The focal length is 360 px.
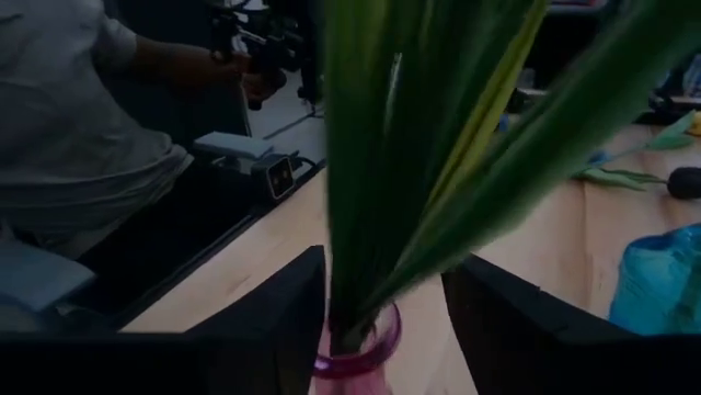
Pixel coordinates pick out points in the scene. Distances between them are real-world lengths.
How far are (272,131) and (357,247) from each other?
3138mm

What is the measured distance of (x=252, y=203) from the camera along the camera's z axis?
43.8cm

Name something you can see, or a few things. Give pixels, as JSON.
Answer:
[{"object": "person", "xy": [89, 110]}]

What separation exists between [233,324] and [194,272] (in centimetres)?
32.0

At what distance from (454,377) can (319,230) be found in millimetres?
206

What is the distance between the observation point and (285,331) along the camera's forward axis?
64 mm

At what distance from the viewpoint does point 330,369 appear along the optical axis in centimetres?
10.0

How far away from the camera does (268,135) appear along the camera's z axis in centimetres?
302.9

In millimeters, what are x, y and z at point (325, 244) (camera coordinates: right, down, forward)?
(-30, 47, 371)

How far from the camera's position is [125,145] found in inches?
26.92

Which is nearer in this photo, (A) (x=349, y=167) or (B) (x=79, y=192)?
(A) (x=349, y=167)

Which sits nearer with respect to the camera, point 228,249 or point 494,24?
point 494,24

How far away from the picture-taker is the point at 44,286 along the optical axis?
467 mm

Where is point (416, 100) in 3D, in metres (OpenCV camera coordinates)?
(0.014, -0.022, 0.079)

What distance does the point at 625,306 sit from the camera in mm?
216

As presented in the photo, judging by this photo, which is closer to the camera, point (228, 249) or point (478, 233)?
point (478, 233)

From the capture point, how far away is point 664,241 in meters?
0.207
